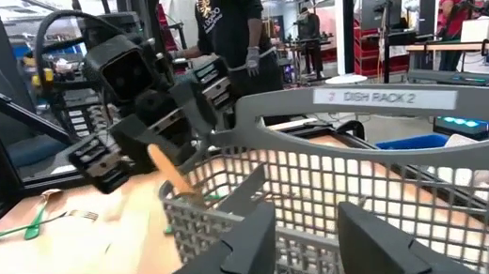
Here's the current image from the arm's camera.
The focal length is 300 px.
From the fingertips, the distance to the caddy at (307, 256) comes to 0.099 metres.
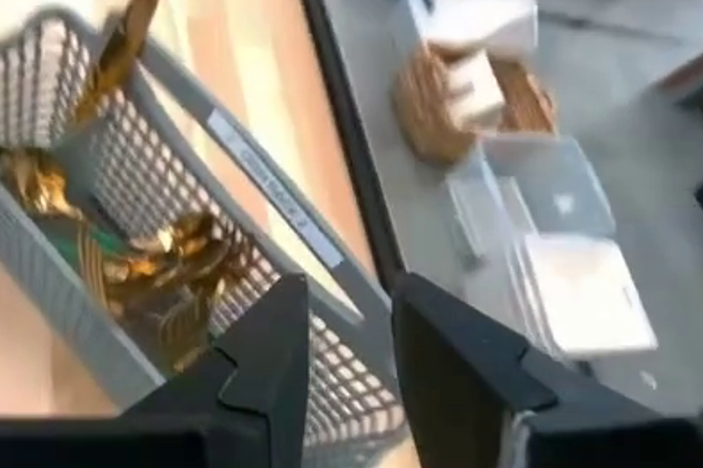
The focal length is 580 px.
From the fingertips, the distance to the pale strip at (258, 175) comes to 0.189 metres.
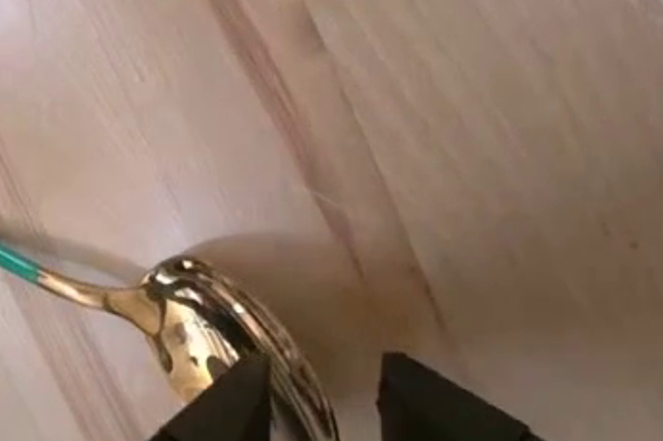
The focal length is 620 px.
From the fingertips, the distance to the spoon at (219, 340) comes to 0.026 metres.
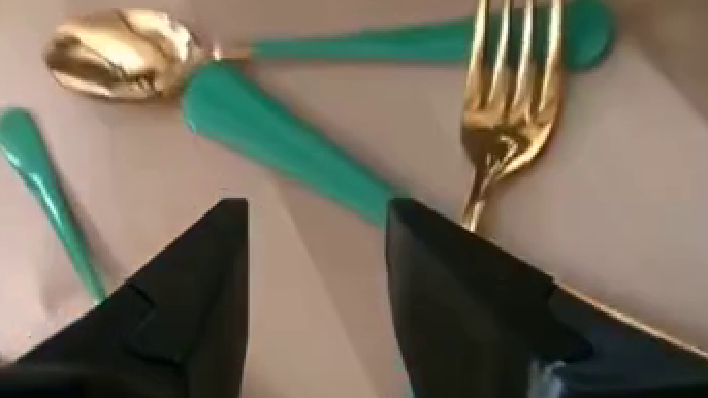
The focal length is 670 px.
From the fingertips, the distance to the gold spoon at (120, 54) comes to 0.130 metres.
